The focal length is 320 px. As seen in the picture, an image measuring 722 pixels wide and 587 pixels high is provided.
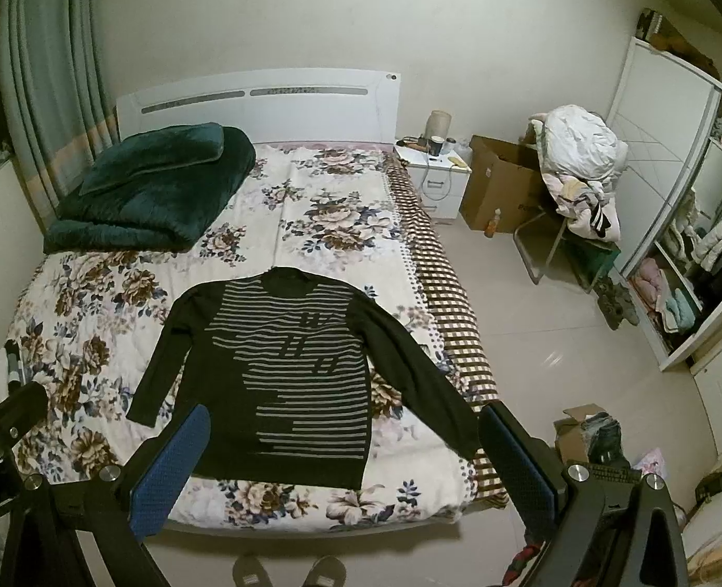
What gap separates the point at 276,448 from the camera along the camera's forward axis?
0.628 meters

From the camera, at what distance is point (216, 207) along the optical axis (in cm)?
112.1

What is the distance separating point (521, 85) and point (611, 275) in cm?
152.9

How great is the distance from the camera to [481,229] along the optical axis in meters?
2.085

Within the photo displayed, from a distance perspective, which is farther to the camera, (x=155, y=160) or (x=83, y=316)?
(x=155, y=160)

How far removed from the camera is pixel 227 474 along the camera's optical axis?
0.579m

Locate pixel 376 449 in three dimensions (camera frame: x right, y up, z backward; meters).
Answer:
(0.039, -0.347, -0.659)

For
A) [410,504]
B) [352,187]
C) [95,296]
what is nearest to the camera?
[410,504]

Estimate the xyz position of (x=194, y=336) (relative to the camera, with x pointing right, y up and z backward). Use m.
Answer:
(-0.453, -0.113, -0.785)

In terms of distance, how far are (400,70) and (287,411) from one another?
1.893 metres

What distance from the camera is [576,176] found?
142.6cm

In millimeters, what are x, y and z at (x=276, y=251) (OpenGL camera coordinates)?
(-285, 143, -1054)

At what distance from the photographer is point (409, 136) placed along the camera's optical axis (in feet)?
6.336

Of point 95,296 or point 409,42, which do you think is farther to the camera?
point 409,42

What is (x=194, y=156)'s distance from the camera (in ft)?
3.670

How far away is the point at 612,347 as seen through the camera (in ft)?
5.192

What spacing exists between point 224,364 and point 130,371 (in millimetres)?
285

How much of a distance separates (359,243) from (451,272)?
1.102 ft

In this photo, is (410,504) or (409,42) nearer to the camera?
(410,504)

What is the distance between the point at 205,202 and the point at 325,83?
3.586ft

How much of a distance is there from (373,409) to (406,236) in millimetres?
679

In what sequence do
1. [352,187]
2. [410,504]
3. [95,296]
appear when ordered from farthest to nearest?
[352,187] → [95,296] → [410,504]

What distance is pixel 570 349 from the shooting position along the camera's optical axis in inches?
60.33
